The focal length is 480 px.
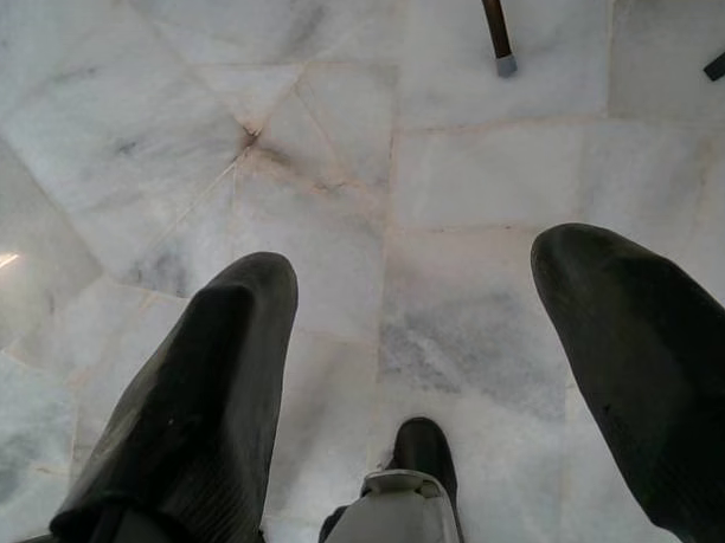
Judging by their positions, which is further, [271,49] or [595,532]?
[271,49]

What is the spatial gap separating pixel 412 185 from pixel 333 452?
0.397 metres

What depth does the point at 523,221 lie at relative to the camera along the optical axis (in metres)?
0.662

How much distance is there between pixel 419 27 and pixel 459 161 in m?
0.216

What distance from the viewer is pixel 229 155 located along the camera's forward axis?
74.9cm

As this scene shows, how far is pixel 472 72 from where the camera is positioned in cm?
69.2

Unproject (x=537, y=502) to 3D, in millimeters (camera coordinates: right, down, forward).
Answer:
(230, 304, 628)

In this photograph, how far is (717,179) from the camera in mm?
630

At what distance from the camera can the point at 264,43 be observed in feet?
2.478

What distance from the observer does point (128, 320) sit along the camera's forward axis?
756mm

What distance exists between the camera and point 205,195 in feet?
2.464

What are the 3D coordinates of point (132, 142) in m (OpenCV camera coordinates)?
(-0.380, -0.213, 0.790)

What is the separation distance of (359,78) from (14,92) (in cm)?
63.7

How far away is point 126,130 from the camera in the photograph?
0.796 meters

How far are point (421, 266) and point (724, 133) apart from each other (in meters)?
0.443

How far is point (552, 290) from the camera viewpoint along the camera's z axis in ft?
0.315

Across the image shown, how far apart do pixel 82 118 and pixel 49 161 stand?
0.092m

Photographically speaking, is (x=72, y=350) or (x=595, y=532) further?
(x=72, y=350)

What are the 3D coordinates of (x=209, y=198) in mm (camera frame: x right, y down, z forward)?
(-239, -114, 749)

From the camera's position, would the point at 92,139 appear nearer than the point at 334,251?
No

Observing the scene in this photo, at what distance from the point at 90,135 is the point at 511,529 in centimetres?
89.0
